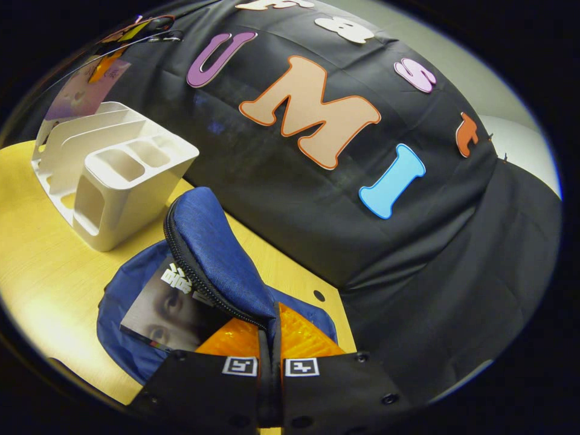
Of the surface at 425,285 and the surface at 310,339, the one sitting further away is the surface at 425,285.
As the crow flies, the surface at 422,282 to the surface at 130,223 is ninety-eight centimetres.
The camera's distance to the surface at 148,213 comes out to twenty-nine centimetres.
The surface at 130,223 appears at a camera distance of twenty-three centimetres.
